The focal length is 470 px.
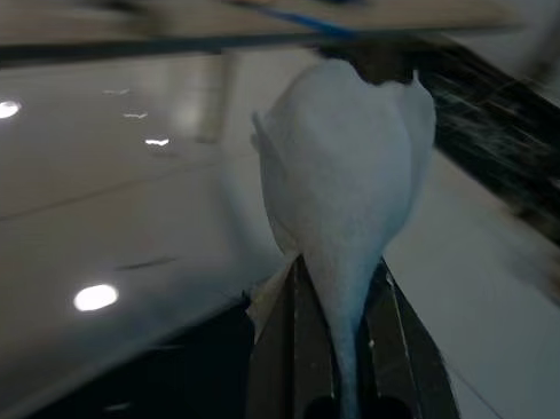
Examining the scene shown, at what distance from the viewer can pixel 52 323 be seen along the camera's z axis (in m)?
0.913

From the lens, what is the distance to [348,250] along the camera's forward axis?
0.279 ft

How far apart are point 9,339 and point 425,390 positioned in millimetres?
983

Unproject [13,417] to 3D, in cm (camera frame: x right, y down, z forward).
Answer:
(-44.7, 34.8, 81.3)

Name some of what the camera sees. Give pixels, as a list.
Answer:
- crumpled white tissue [346,181]

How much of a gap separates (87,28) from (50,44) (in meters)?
0.032

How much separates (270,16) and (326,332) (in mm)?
404

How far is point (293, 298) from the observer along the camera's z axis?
3.15 inches

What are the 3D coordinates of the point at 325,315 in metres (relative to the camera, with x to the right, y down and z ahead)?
(0.008, 0.018, 0.079)

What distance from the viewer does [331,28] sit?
0.440 metres

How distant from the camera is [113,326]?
0.923 meters

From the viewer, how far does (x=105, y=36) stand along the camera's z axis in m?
0.327

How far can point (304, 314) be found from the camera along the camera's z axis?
0.078m

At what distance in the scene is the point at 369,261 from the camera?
8.4 cm
